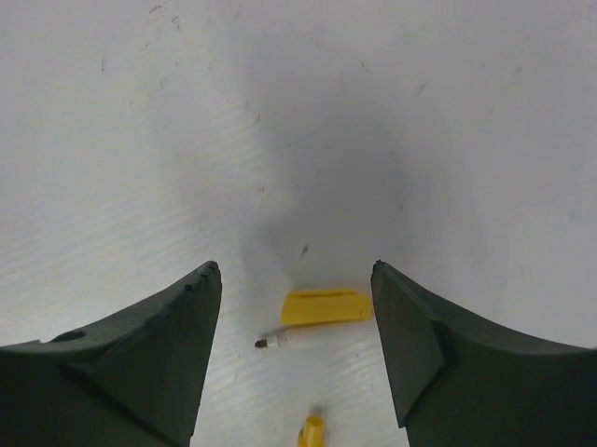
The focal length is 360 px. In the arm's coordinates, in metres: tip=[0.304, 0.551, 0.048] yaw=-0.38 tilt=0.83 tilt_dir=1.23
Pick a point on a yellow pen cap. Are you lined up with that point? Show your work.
Yellow pen cap: at (326, 305)
Where the gripper would land if lowered straight down: (298, 261)
Gap right in the image ≈ 0.012 m
Gap up in the image ≈ -0.020 m
Image right, in the arm's axes = (cos(yaw), sin(yaw)) = (cos(-0.38), sin(-0.38)) = (0.929, -0.371)
Image up, in the arm's axes = (-sin(yaw), cos(yaw)) = (0.371, 0.929)
Move = gap right · image right + gap up · image up = 0.012 · (0.929, -0.371) + (-0.020) · (0.371, 0.929) = (0.004, -0.023) m
Goal = tip + move = (0.304, 0.551) + (0.004, -0.023) = (0.308, 0.528) m
Distance to move = √(0.004² + (-0.023)²) = 0.023 m
Lined up (within 0.02 m)? 0.023 ≥ 0.02, so no
